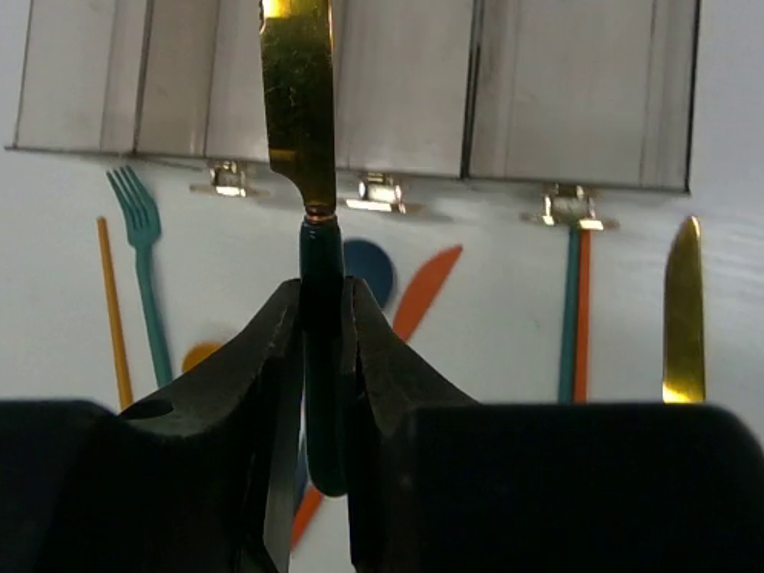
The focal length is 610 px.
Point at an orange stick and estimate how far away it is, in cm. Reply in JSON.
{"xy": [583, 270], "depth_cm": 27.2}
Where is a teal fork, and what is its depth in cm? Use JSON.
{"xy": [137, 203], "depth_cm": 35.7}
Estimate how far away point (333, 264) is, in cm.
14.1
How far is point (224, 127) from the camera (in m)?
0.340
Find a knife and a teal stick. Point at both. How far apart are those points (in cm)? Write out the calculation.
Knife: at (683, 271), depth ≈ 25.9 cm
Teal stick: at (569, 316), depth ≈ 27.4 cm
Offset in the image plane ≈ 4.9 cm
Depth offset = 27.4 - 25.9 = 1.5 cm
Distance = √(offset in the image plane² + depth offset²) = √(4.9² + 1.5²) = 5.1 cm
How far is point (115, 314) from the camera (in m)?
0.359
